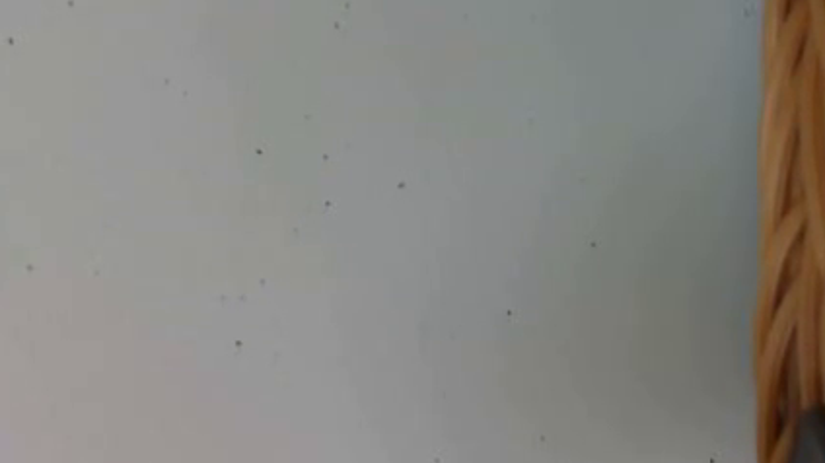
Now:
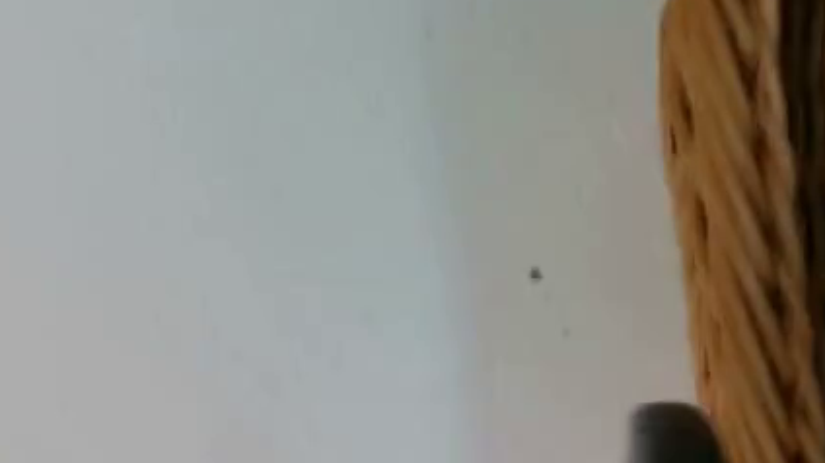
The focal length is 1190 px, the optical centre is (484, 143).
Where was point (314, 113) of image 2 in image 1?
out of view
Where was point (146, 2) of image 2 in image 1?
out of view
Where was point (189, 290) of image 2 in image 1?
out of view
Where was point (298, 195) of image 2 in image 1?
out of view
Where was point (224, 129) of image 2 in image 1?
out of view
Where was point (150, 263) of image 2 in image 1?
out of view
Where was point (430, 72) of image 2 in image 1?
out of view
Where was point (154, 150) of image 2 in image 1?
out of view
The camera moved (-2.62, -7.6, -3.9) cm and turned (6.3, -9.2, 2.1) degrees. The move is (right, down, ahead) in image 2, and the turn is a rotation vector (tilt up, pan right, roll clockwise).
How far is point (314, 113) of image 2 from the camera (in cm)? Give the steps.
Match in image 1: out of view, so can't triangulate
Estimated depth ≈ 24.6 cm
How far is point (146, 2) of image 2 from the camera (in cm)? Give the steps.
Match in image 1: out of view, so can't triangulate
Estimated depth ≈ 23.7 cm
